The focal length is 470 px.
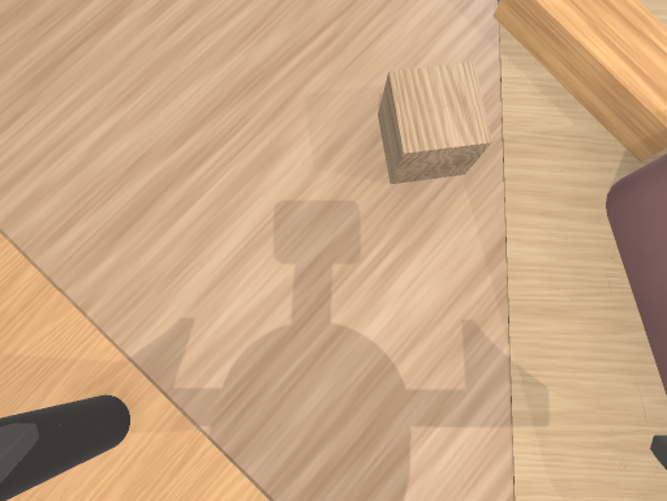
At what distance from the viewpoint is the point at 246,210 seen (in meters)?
0.228

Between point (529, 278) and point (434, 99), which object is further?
point (529, 278)

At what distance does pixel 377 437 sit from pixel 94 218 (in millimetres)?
168

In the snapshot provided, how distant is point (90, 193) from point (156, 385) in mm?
98

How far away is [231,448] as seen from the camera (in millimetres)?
206

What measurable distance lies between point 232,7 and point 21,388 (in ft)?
2.660

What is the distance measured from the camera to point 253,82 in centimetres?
24.2

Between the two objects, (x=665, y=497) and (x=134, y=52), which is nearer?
(x=665, y=497)

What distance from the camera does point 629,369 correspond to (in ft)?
0.712

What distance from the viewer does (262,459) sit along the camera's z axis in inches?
8.09

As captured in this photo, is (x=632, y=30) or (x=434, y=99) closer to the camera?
(x=434, y=99)

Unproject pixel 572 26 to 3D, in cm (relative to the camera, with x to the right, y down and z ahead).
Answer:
(11.4, -10.6, 22.2)

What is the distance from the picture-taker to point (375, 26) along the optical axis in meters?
0.251

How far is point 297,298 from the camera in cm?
22.0

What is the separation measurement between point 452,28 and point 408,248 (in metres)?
0.125

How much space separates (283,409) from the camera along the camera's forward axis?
210 millimetres

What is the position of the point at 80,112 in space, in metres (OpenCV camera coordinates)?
(-0.128, -0.069, 0.235)
